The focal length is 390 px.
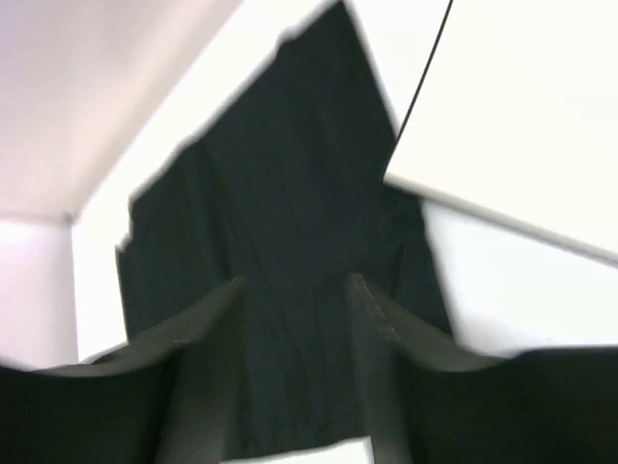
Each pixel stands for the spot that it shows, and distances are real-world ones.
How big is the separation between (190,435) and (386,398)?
43 millimetres

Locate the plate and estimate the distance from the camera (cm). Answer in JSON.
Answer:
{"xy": [526, 123], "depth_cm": 23.5}

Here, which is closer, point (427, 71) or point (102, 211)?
point (427, 71)

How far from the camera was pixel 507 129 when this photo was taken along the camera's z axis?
242mm

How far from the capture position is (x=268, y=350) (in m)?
0.366

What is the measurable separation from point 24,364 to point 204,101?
62.7 centimetres

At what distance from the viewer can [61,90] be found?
0.506m

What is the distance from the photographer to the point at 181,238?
1.616ft

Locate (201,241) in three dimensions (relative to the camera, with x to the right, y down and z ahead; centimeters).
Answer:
(-12.6, 1.2, 45.8)

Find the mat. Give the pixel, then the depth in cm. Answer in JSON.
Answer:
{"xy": [281, 211], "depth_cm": 36.8}

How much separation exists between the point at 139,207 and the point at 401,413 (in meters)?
0.598

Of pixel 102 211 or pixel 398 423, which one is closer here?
pixel 398 423

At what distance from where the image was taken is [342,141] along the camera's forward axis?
32.7 cm

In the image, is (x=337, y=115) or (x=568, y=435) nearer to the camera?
(x=568, y=435)

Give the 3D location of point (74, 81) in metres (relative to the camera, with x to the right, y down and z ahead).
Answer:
(-0.303, -0.194, 0.498)

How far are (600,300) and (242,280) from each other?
299 millimetres

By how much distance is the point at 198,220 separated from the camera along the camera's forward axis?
46.7 cm

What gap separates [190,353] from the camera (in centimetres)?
8.4

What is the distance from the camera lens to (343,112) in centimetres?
33.0
